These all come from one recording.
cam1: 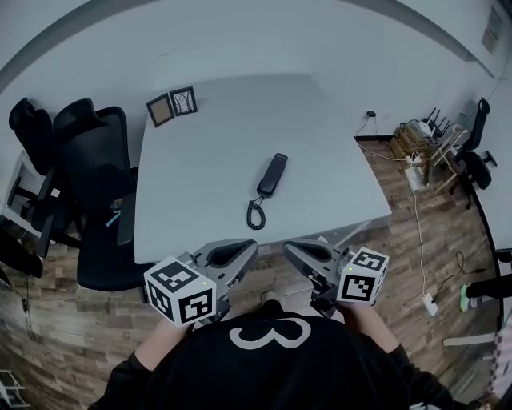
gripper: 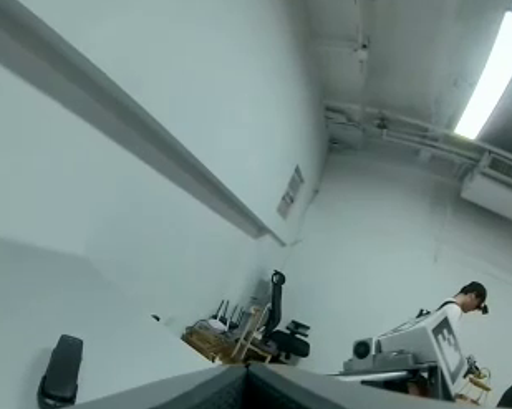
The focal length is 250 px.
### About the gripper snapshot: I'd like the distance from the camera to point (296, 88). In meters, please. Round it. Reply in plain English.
That's 2.0 m.

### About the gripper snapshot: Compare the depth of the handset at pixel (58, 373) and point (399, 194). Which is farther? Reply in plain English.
Point (399, 194), it's more distant.

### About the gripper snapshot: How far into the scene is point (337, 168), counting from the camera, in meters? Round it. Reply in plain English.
Maybe 3.3 m.

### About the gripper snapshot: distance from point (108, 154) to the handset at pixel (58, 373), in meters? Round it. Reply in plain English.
About 1.0 m, straight-line.

